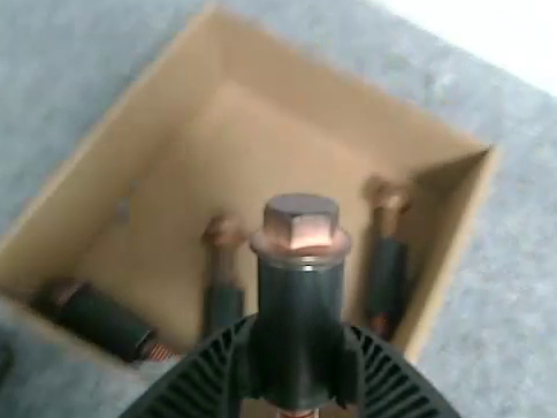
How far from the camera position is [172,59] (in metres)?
0.234

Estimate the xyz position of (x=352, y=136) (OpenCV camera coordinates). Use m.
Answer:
(0.038, -0.037, 0.265)

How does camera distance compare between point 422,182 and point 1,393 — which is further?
point 422,182

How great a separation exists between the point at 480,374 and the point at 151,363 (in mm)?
145

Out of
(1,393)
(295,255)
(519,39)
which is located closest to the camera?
(295,255)

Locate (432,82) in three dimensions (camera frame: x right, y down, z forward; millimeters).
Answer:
(90, -74, 301)

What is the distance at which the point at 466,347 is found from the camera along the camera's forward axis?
233 millimetres

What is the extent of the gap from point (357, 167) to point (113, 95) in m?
0.133

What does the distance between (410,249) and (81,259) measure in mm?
153

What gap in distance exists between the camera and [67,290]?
0.225m

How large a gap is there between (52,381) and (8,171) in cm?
10.5

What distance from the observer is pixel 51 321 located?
21.9cm

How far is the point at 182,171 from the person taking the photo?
265 millimetres

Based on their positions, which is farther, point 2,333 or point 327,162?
point 327,162

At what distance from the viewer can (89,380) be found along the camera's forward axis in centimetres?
22.2

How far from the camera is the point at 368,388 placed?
0.099 meters

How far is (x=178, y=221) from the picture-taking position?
25.3cm

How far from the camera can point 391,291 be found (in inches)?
8.83

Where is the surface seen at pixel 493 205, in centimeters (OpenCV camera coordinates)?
(11.4, -0.2, 26.7)

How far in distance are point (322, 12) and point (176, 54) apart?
0.122 m

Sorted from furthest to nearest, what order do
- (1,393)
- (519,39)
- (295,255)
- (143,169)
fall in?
(519,39) > (143,169) > (1,393) > (295,255)

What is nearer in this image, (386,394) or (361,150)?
(386,394)
